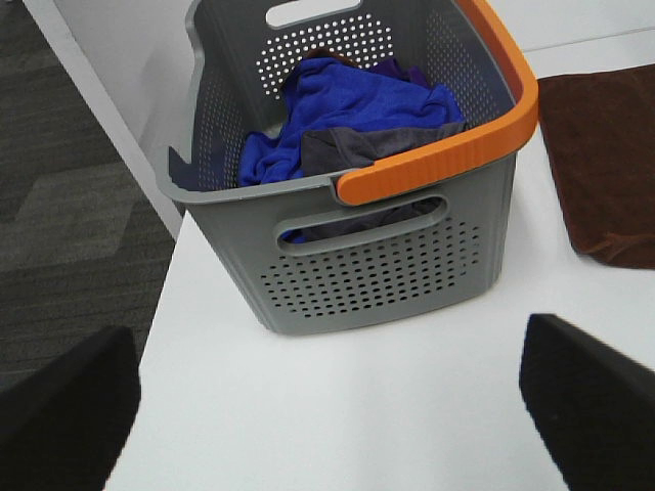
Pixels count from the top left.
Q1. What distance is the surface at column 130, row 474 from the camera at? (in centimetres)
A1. ~40.9 cm

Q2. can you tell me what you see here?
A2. a grey plastic basket with orange trim holds blue and grey cloths on a white surface, with a dark brown cloth off to the right and the gripper's dark fingers at the edges.

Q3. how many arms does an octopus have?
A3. eight

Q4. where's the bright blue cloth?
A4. in the grey basket

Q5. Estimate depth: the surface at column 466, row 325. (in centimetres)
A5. ~43.5 cm

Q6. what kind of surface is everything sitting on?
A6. a plain white tabletop

